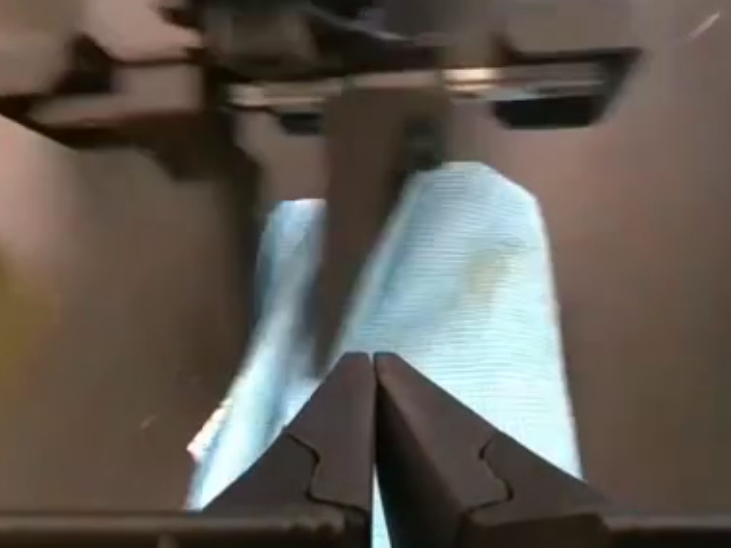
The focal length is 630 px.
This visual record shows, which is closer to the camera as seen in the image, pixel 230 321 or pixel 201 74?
pixel 201 74

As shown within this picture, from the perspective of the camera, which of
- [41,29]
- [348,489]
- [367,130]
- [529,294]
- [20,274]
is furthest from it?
[41,29]

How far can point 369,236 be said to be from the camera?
18.0 cm

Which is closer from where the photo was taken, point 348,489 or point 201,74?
point 348,489

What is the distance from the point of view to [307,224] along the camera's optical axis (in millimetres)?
252

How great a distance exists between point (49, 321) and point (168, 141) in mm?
118

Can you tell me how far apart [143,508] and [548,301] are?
0.150 metres

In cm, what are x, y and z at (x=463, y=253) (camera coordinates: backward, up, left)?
(-23.0, 0.7, -3.5)

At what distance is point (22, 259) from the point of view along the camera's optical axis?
272 mm

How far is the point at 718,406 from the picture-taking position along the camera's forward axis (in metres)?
0.192

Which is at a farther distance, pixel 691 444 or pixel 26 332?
pixel 26 332

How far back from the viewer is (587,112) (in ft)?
0.603

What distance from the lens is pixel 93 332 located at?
0.786 feet

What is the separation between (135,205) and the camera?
0.935 ft

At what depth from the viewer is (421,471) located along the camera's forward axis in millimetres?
74

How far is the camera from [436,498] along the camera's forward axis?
0.068 m

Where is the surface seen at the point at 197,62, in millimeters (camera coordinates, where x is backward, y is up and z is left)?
(-174, 60, 48)

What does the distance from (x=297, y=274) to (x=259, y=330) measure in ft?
0.084

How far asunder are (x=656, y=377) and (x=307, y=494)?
0.170m

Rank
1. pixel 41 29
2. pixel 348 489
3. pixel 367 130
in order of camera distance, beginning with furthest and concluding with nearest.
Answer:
pixel 41 29 → pixel 367 130 → pixel 348 489

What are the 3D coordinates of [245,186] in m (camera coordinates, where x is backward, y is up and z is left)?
(-0.204, 0.029, 0.040)

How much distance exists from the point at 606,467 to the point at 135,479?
0.476 ft

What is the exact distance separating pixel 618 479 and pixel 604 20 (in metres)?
0.122
